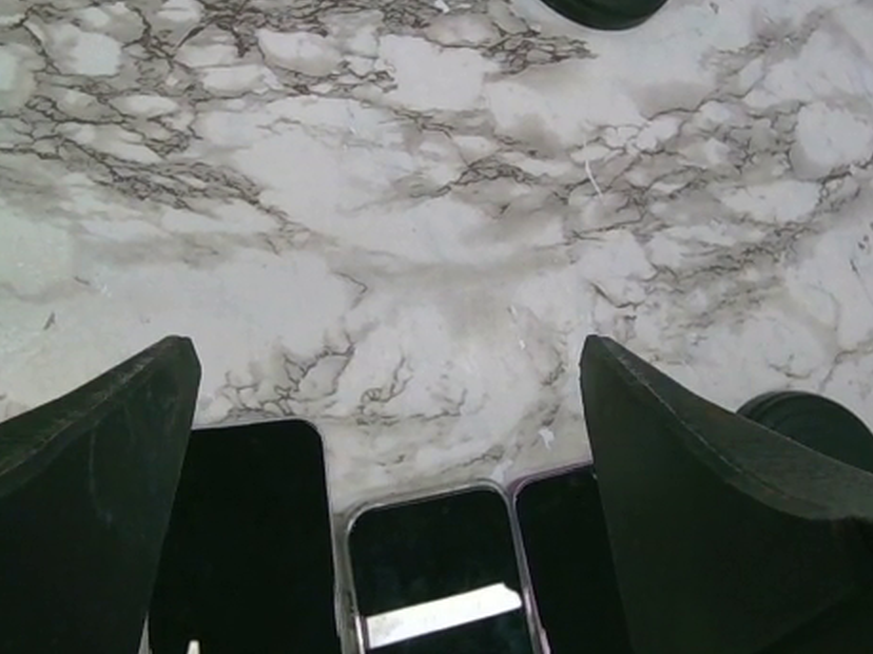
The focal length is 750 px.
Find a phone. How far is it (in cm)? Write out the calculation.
Position in the image: (444, 630)
Edge pixels: (357, 620), (521, 594)
Size in the image = √((521 - 357)² + (620 - 594)²) = 166 px
Physical size ≈ 7.0 cm
Distance = focal length · physical size / size in the image = 750 · 7.0 / 166 = 31.6 cm
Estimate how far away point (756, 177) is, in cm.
43.2
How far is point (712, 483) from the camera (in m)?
0.08
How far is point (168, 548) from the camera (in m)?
0.27
